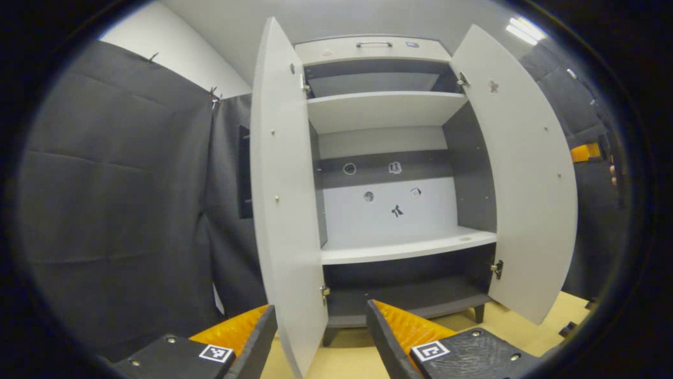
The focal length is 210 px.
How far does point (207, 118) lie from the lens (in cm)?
109.9

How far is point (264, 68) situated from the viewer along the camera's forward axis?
0.804ft

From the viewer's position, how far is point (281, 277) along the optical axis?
0.763 feet

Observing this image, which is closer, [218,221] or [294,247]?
[294,247]

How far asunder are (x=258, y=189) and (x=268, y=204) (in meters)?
0.024

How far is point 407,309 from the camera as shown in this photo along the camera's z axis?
463 mm

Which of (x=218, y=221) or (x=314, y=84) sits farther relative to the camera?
(x=218, y=221)

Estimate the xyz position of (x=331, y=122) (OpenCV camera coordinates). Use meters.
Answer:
(-0.016, -0.266, 0.678)

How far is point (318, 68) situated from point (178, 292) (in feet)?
4.054

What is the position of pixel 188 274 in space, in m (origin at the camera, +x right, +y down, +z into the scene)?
(-0.741, 0.482, 0.752)

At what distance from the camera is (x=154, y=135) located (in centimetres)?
68.4

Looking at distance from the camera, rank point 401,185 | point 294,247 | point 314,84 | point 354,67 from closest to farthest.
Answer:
point 294,247
point 354,67
point 314,84
point 401,185

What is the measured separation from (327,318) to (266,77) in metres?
0.623

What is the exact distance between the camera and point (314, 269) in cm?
39.5

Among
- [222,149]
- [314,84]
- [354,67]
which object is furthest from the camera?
[222,149]

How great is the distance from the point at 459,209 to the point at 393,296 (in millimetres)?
439

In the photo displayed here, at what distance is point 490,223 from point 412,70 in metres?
0.619

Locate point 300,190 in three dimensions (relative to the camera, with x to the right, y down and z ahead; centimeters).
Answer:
(-6.6, 0.2, 37.5)

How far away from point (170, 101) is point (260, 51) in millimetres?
1005

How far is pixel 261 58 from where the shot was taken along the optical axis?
0.812 ft

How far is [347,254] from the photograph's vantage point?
50.4 centimetres

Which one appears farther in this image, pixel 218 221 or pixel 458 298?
pixel 218 221

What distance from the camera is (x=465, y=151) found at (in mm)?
594
